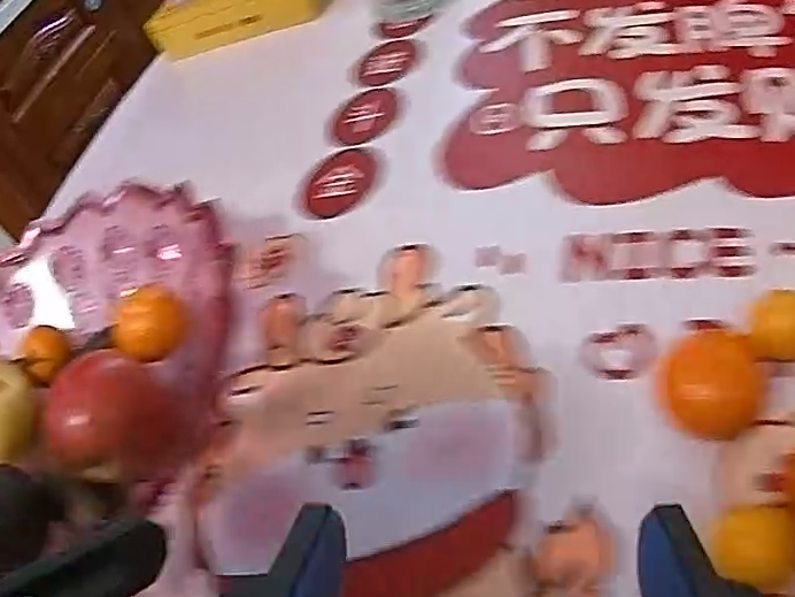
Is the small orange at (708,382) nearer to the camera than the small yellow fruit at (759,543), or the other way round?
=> the small yellow fruit
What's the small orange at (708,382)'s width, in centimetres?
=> around 4 cm
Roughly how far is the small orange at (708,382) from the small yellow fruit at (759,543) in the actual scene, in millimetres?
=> around 66 mm
